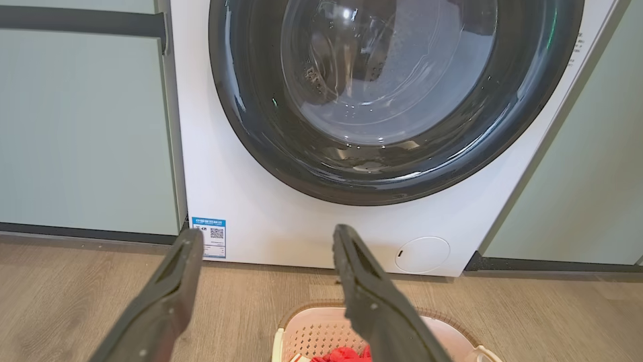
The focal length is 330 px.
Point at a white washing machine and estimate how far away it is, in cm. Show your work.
Position in the image: (375, 74)
Endpoints: (179, 119), (553, 119)
Span in the image = 553 - 179 = 374 px
Real span ≈ 59.9 cm
Distance from the camera = focal length * real span / span in the image = 330 * 59.9 / 374 = 52.9 cm
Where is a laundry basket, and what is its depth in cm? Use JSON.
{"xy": [315, 331], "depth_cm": 50.4}
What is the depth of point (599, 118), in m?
0.530
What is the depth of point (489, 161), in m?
0.511
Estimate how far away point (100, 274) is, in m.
0.696
